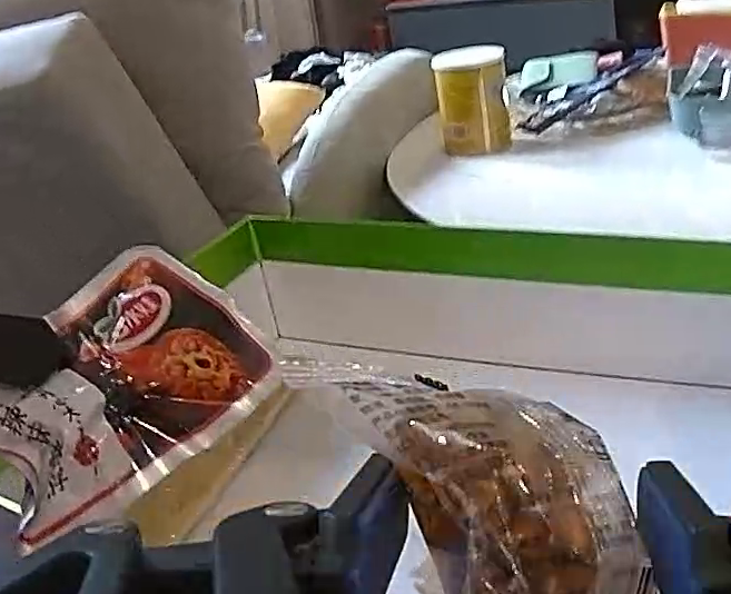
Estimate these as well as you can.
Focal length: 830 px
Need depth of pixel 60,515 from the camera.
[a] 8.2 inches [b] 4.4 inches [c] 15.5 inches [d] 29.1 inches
a
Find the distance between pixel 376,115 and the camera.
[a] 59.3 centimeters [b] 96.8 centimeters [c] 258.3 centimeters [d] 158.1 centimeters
b
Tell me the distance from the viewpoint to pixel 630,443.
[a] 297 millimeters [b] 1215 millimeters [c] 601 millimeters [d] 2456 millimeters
a
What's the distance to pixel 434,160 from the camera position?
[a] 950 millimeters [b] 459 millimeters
a
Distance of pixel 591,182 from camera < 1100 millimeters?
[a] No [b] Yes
b
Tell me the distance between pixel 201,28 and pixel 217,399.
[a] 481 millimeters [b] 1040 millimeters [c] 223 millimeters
a
